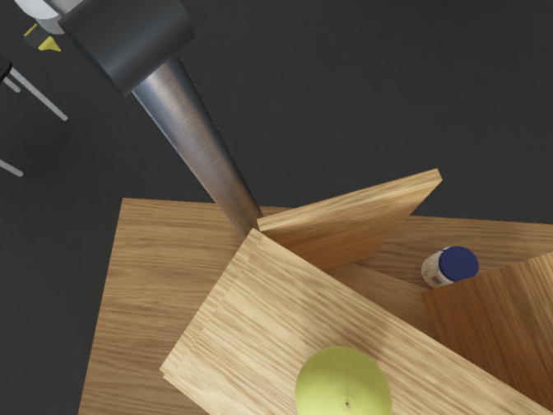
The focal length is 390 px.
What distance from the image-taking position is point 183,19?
0.934ft

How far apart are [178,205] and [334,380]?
71.7 cm

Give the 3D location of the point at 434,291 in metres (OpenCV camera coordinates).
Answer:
(0.300, 0.160, 0.769)

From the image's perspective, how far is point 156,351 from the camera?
0.850 metres

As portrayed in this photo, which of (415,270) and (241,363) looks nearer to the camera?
(241,363)

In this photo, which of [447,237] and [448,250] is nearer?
[448,250]

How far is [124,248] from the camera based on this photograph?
3.036 feet

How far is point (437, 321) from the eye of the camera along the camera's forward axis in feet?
2.603

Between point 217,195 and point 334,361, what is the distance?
0.862 ft

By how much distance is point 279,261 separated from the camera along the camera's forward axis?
410mm

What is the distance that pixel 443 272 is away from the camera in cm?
75.5

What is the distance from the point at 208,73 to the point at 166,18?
193.3 centimetres

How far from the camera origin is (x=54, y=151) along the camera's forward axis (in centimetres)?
201.1

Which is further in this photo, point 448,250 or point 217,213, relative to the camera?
point 217,213

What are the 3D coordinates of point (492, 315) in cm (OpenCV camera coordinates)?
(30.1, 15.2, 56.8)

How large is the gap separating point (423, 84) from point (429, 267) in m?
1.451

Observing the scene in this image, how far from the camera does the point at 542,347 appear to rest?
471mm
